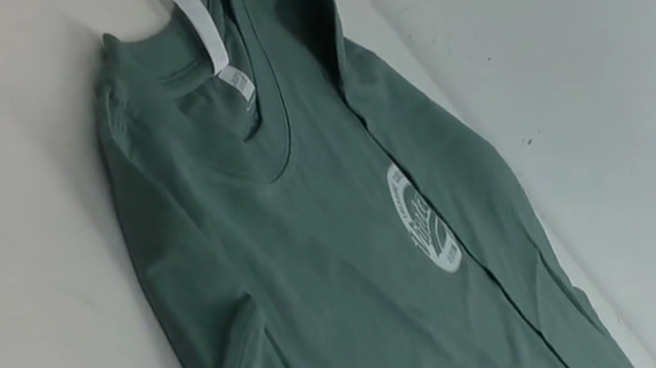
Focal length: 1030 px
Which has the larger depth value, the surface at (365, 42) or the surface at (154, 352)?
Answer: The surface at (365, 42).
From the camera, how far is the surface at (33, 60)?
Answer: 40.8 cm.
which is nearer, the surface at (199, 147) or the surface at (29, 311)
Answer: The surface at (29, 311).
